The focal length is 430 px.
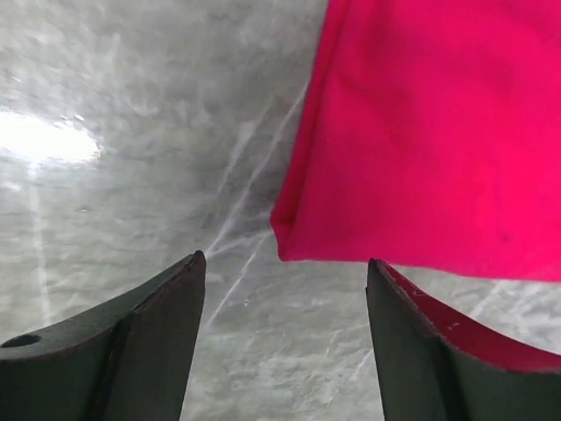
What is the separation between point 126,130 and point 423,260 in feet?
0.497

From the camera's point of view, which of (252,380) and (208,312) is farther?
(252,380)

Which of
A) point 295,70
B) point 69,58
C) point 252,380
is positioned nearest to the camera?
point 69,58

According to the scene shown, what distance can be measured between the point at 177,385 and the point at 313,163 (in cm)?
10.4

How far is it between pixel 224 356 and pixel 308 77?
0.494 feet

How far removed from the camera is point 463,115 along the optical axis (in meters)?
0.194

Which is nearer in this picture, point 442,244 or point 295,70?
point 295,70

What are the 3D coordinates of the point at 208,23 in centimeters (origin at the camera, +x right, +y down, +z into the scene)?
(-2.7, -7.0, 16.2)

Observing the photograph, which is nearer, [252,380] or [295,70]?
[295,70]

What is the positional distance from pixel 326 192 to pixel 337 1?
77 millimetres

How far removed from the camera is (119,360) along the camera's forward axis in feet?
0.273

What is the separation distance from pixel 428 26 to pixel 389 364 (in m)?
0.139

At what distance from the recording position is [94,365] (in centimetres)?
7.3

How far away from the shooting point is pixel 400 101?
181 mm

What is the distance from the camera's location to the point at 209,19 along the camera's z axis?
0.531 ft

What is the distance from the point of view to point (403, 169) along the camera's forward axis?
0.192 m

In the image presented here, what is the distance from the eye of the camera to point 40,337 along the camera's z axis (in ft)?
0.262

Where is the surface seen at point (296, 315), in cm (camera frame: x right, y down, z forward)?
(0.9, 5.8, 23.3)

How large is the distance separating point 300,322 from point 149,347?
0.481ft

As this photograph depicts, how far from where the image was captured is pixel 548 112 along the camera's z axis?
0.677 feet

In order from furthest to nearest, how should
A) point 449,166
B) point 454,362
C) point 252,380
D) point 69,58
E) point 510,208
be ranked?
point 252,380 > point 510,208 > point 449,166 > point 69,58 > point 454,362

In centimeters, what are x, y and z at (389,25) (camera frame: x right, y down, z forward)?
(4.4, -7.4, 16.9)

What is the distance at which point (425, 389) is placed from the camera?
7.7cm
